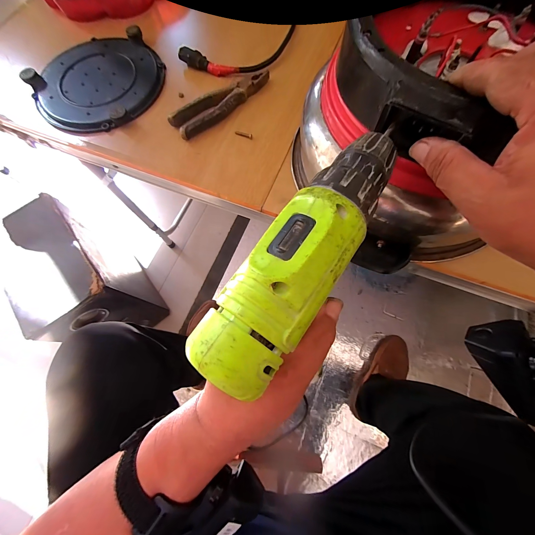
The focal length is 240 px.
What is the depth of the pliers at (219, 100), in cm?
35.9
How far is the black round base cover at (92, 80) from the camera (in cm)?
37.8
